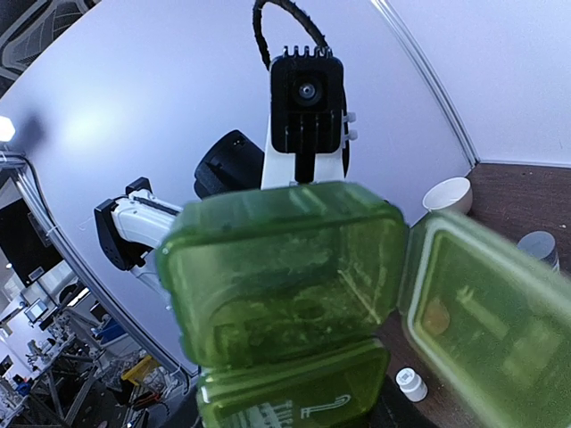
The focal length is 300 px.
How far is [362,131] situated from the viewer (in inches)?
27.83

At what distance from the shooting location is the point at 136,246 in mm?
402

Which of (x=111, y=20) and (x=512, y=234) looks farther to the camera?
(x=111, y=20)

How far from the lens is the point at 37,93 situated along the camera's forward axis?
0.525 m

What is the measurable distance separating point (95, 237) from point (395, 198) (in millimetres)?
750

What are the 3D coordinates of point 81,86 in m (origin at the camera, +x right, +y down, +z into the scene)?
(-0.488, -0.294, 0.551)

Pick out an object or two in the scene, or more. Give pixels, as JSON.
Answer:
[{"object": "box", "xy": [285, 268]}]

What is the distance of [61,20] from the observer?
143.0 cm

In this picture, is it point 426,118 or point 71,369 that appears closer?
point 426,118

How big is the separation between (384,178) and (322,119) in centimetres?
62.9

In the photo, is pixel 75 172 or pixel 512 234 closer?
pixel 512 234

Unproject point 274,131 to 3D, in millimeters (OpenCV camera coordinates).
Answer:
(-8, -41, 153)

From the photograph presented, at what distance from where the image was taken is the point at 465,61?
1.891 feet

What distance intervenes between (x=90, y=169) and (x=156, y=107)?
0.212 meters

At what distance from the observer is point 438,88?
710 millimetres

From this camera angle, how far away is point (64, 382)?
8.348 ft

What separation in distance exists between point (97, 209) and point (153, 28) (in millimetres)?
481

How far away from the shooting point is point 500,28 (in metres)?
0.428
